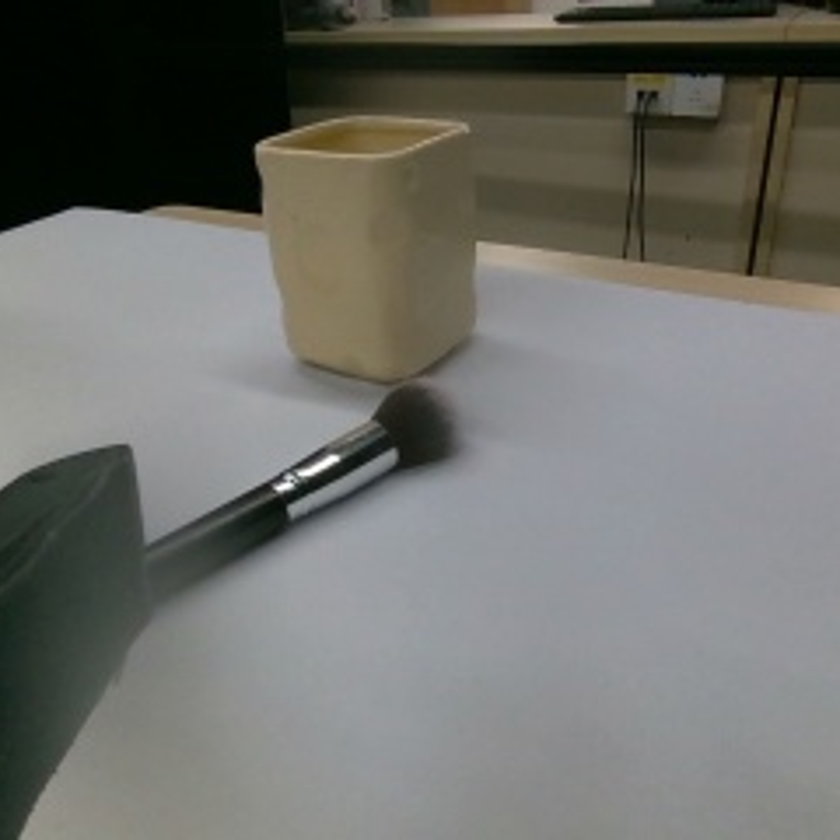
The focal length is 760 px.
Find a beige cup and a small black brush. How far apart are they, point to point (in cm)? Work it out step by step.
Beige cup: at (369, 176), depth ≈ 30.9 cm
Small black brush: at (404, 439), depth ≈ 29.8 cm
Offset in the image plane ≈ 10.8 cm
Depth offset = 30.9 - 29.8 = 1.1 cm
Total distance = √(offset in the image plane² + depth offset²) = √(10.8² + 1.1²) = 10.9 cm
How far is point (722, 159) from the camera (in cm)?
141.7
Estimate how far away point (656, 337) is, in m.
0.40
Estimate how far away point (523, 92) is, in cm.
151.8
